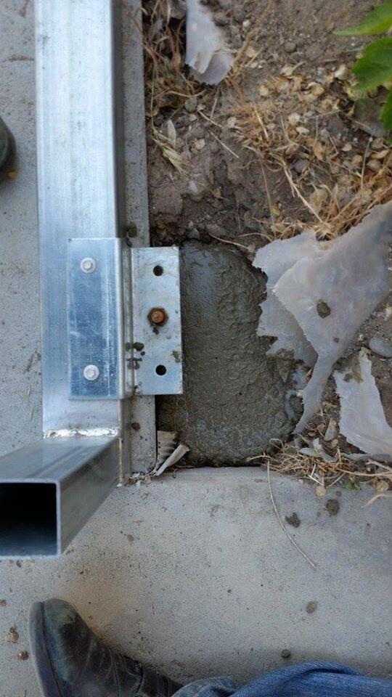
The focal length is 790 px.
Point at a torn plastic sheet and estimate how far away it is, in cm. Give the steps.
Position in the image: (272, 304)
Edge pixels: (285, 240), (285, 355)
Size in the image = 355 − 240 = 115 px
Actual size ≈ 11.6 cm
Distance = focal length × actual size ÷ size in the image = 790 × 11.6 ÷ 115 = 79.7 cm
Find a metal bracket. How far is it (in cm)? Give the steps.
Position in the image: (96, 320)
Edge pixels: (94, 239), (100, 398)
Size in the image = √((100 − 94)² + (398 − 239)²) = 159 px
Actual size ≈ 14.5 cm
Distance = focal length × actual size ÷ size in the image = 790 × 14.5 ÷ 159 = 72.0 cm
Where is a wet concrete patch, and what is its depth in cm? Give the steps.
Position in the image: (225, 363)
Edge pixels: (216, 247), (234, 461)
Size in the image = √((234 − 216)² + (461 − 247)²) = 215 px
Actual size ≈ 22.3 cm
Distance = focal length × actual size ÷ size in the image = 790 × 22.3 ÷ 215 = 81.9 cm
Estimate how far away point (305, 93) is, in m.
0.777
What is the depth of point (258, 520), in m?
0.793
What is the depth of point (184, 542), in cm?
79.5
